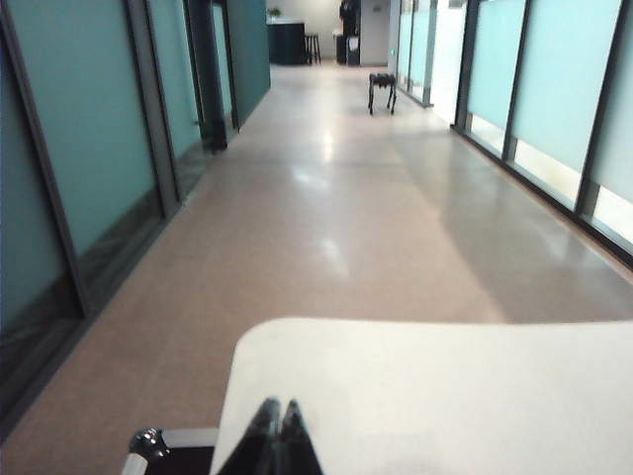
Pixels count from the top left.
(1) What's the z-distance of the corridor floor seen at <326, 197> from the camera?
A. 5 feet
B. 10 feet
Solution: B
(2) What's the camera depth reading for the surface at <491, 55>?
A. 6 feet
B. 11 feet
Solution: B
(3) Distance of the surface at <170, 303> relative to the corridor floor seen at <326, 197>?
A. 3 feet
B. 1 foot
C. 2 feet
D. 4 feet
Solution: D
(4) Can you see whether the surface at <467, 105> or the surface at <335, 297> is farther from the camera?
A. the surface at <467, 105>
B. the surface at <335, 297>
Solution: A
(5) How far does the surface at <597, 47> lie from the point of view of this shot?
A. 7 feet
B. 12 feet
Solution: A
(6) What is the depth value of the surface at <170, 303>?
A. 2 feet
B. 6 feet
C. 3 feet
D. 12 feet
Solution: B
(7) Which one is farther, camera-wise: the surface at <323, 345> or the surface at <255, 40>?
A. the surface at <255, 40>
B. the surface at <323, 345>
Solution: A
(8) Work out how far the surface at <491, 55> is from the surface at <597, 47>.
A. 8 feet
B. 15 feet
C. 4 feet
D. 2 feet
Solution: C
